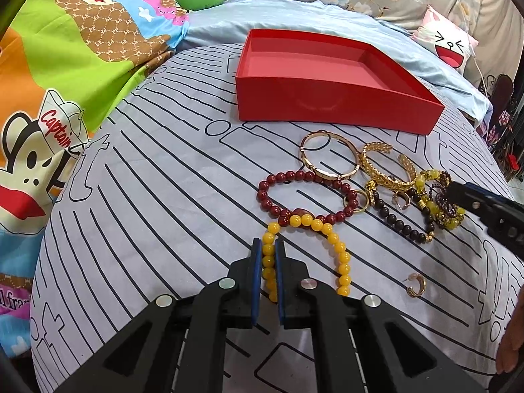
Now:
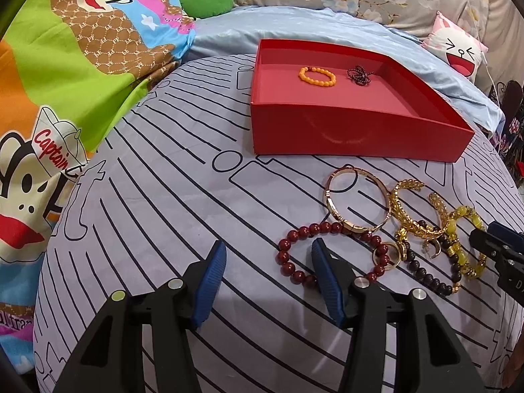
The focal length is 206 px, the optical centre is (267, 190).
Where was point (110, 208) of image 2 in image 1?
[114, 169]
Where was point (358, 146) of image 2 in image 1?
[331, 114]
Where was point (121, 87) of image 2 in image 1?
[121, 73]
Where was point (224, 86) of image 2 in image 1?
[216, 71]
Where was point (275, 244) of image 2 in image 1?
[256, 187]
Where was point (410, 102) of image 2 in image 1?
[386, 82]
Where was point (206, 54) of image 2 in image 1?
[199, 44]
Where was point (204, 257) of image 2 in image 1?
[196, 200]
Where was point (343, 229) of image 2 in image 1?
[315, 177]
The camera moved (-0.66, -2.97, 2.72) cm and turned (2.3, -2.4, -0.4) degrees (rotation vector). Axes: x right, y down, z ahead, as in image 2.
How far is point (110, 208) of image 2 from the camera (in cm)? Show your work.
In image 1: (114, 169)
Lens distortion: too large to triangulate
Estimated depth ≈ 13.9 cm
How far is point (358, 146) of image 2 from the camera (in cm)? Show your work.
In image 1: (331, 114)
Lens distortion: too large to triangulate
Estimated depth ≈ 16.2 cm
